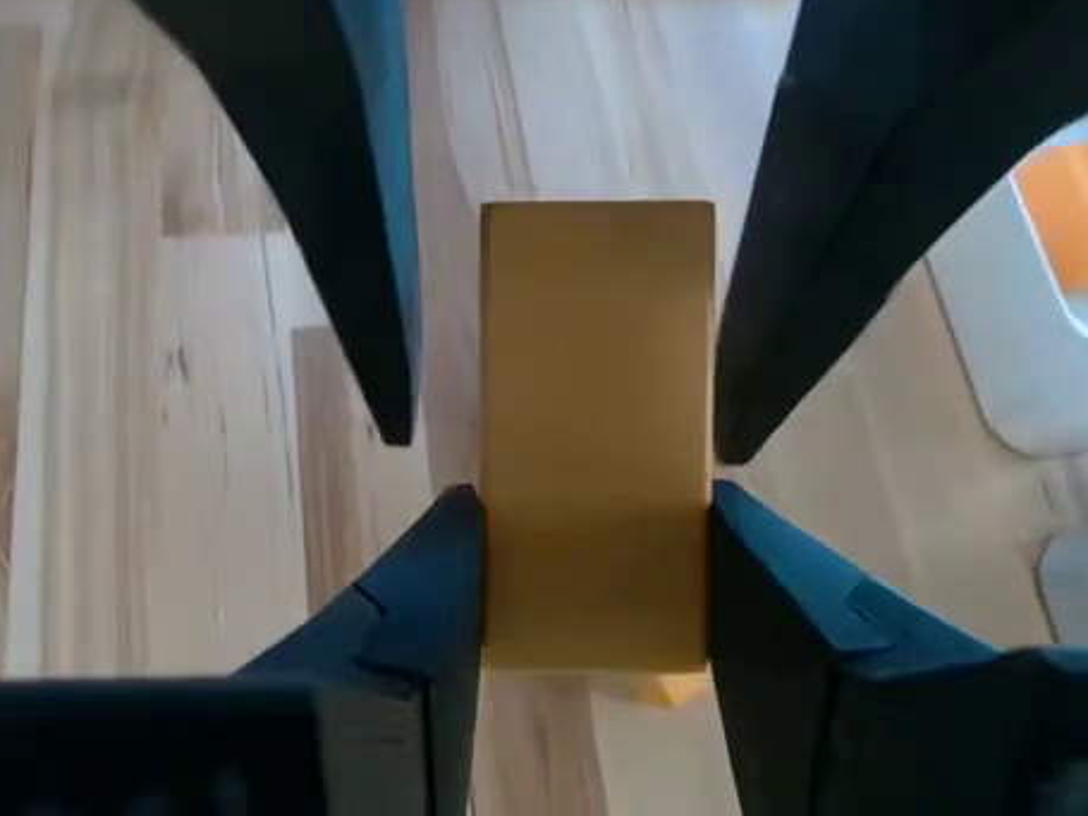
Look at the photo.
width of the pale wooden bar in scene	2.8 cm
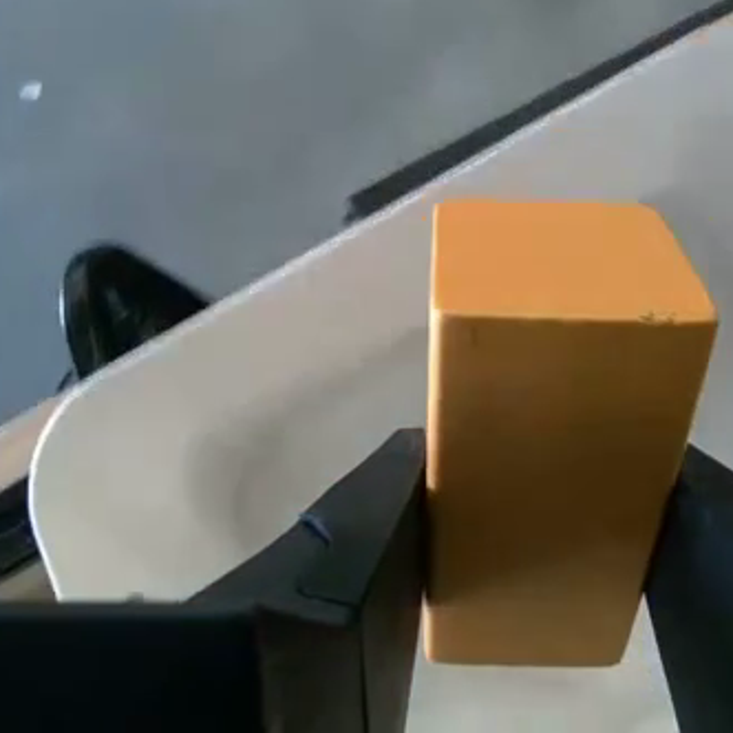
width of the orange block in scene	2.9 cm
